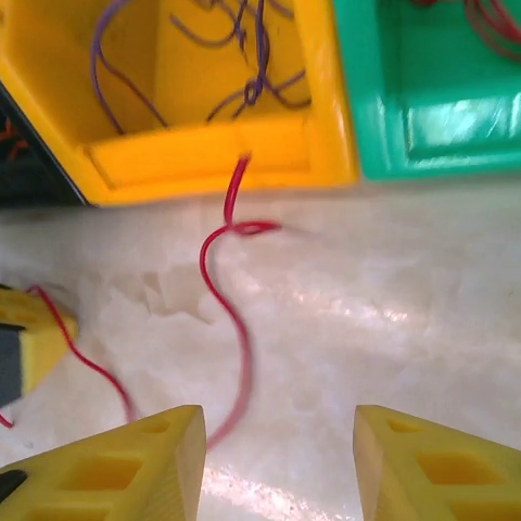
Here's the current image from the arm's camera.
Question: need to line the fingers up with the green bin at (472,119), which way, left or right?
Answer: right

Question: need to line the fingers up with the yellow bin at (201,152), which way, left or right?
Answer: left

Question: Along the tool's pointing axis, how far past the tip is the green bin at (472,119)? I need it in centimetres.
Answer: about 6.2 centimetres

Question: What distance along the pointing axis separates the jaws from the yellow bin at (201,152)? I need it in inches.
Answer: about 3.6 inches

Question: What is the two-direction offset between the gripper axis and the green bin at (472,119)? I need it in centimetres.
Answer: right: 5.7 centimetres / up: 5.7 centimetres

